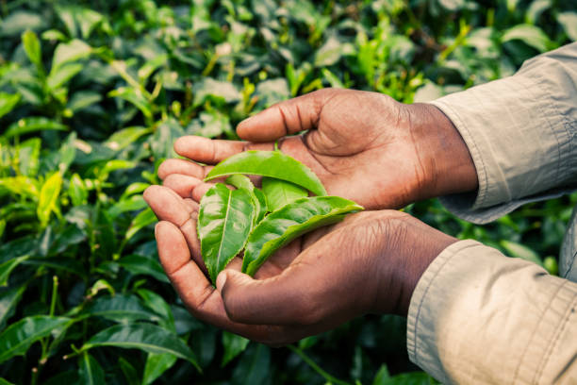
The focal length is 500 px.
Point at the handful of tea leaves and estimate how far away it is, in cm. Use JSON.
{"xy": [261, 209], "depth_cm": 31.4}
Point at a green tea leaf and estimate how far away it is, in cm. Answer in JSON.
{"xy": [269, 169], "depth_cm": 32.0}
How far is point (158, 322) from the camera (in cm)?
32.0
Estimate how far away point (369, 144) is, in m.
0.36
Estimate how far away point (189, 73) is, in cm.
44.6
